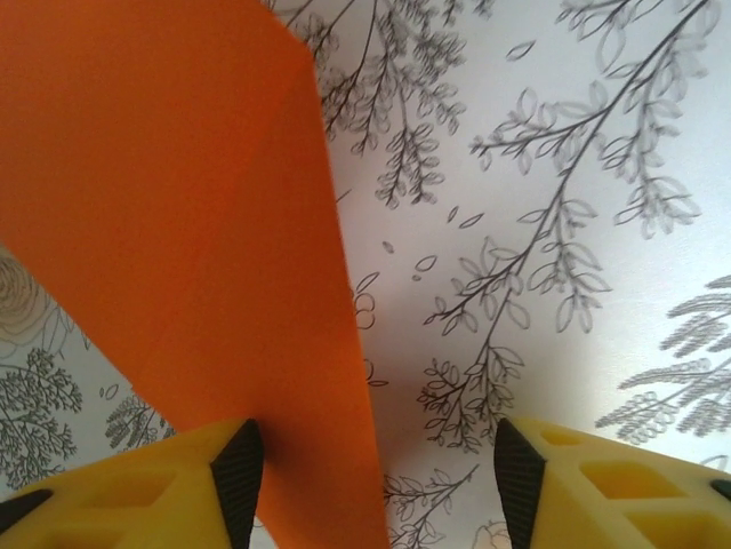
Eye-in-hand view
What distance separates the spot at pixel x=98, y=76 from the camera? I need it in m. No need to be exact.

0.11

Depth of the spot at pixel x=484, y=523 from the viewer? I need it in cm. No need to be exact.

11

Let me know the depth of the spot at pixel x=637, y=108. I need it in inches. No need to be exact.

4

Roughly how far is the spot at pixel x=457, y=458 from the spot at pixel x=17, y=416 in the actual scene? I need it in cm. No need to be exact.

13

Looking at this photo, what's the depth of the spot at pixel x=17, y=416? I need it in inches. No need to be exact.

5

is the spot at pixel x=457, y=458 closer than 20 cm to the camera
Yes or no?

Yes

